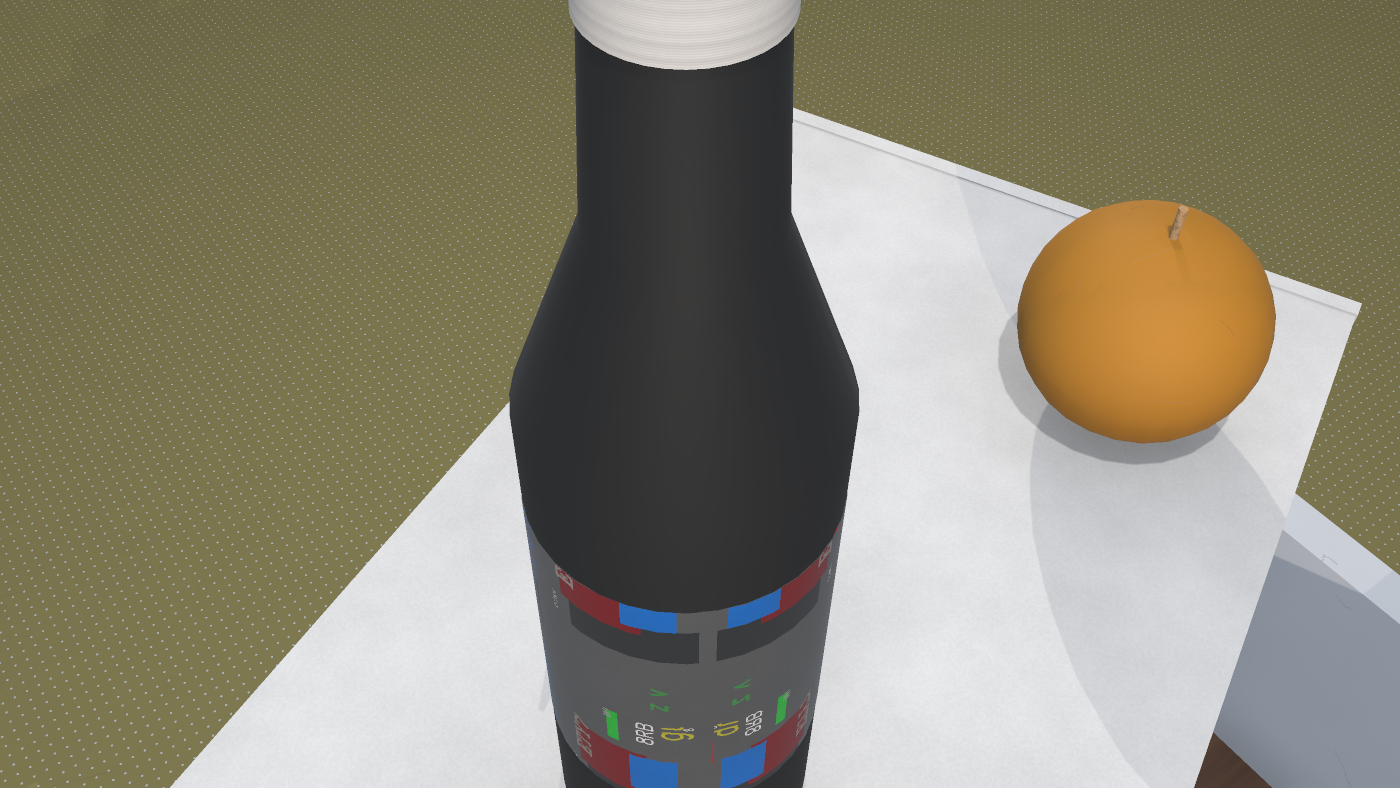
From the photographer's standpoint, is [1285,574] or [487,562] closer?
[487,562]

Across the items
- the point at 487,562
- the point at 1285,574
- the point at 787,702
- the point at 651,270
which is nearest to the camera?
the point at 651,270

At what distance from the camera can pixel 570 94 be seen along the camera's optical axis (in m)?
2.566

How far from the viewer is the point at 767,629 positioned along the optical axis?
0.240 m

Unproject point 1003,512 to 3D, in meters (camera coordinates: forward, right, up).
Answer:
(0.386, 0.087, -0.034)

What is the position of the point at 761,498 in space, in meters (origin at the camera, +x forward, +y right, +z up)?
(0.211, 0.010, -0.016)

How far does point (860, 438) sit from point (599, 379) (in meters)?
0.211

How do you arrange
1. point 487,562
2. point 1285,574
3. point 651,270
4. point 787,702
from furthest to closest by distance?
point 1285,574, point 487,562, point 787,702, point 651,270

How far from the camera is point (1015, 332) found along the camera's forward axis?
1.422ft

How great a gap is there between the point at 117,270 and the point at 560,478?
224.1cm

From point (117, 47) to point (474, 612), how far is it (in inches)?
104.01

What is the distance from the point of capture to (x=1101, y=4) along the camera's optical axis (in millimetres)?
2785

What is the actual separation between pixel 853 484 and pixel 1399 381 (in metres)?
1.999

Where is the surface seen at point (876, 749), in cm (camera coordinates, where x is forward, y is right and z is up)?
(33.7, 4.4, -8.9)

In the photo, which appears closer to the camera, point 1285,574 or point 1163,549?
point 1163,549

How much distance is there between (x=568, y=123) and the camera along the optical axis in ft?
8.224

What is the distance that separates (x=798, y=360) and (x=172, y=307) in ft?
7.088

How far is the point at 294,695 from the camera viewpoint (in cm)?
34.6

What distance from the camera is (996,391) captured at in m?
0.417

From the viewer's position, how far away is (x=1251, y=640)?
61.1cm

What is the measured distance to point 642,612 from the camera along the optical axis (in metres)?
0.230

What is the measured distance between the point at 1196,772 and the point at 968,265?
18.5 centimetres
